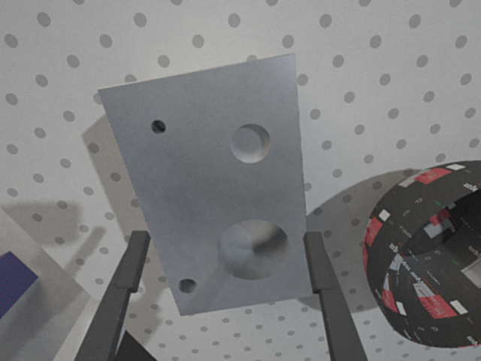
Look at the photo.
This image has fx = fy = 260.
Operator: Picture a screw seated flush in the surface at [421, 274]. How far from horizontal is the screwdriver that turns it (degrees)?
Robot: 35
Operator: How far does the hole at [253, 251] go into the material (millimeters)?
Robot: 34
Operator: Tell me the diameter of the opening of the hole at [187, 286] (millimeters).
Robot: 14
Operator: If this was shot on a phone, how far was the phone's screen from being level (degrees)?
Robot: 24
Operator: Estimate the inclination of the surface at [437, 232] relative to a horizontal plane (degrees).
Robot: 0
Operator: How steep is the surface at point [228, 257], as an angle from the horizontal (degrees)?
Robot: 90
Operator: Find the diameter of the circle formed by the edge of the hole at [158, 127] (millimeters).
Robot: 8
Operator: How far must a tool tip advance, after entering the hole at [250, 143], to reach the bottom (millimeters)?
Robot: 6
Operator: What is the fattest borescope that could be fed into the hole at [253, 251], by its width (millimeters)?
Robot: 51
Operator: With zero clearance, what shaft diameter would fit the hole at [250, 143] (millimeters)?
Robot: 23
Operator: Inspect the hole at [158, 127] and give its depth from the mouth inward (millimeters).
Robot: 15
